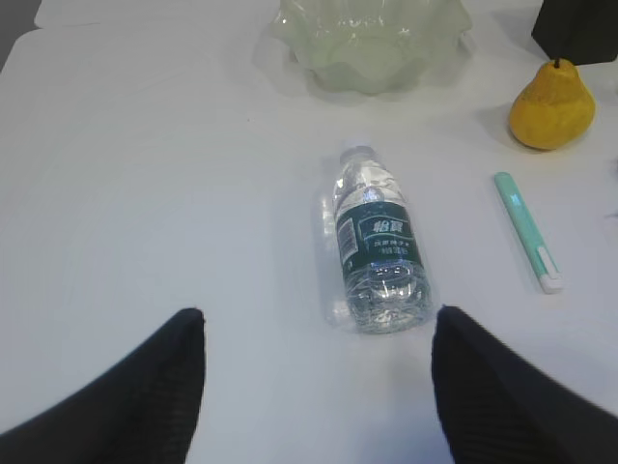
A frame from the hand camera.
how much to nudge the hand left or right for the yellow pear at column 552, row 111
8.4 inches right

Along the gripper's pointing direction, how far is the fingertip plane from the yellow pear at column 552, row 111?
approximately 13.2 inches

